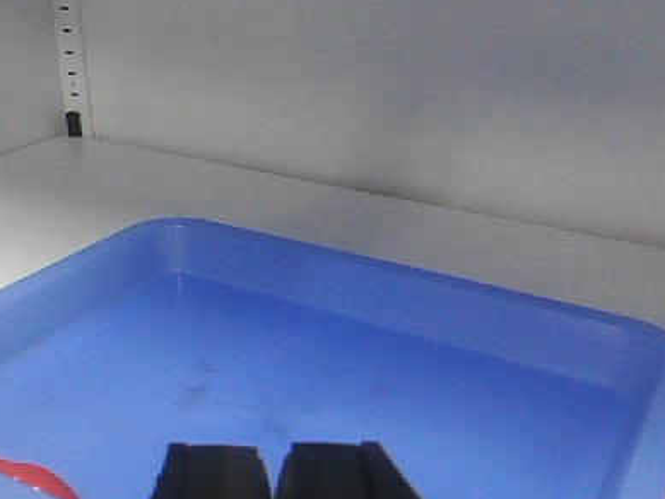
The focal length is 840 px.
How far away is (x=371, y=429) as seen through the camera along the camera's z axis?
0.380 m

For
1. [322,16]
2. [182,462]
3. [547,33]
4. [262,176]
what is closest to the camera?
[182,462]

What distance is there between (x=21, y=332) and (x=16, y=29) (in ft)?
1.329

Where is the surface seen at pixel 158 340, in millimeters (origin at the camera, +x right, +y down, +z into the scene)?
(-94, 49, 447)

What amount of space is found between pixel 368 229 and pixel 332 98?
5.06 inches

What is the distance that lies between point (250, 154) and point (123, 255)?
0.258 m

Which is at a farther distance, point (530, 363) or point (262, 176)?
point (262, 176)

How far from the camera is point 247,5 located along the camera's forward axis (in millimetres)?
685

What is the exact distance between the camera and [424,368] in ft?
1.409

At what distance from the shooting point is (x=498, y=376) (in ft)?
1.388

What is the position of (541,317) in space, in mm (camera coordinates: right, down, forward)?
(104, 34, 432)

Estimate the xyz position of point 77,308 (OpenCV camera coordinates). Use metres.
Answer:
(-0.142, 0.033, 0.463)

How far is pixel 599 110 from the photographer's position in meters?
0.585

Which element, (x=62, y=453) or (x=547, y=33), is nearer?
(x=62, y=453)

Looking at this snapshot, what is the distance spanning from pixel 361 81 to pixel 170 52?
0.186 m

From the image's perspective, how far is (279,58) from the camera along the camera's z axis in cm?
68.8

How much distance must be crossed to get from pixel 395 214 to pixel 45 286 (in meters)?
0.283

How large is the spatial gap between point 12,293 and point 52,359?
0.137ft

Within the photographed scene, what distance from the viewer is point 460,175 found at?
648 mm

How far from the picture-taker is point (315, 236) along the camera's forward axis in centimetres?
59.4

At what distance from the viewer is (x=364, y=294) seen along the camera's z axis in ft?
1.556

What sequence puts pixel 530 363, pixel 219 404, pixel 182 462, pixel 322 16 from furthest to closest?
pixel 322 16 → pixel 530 363 → pixel 219 404 → pixel 182 462

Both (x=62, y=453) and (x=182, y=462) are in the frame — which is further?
(x=62, y=453)
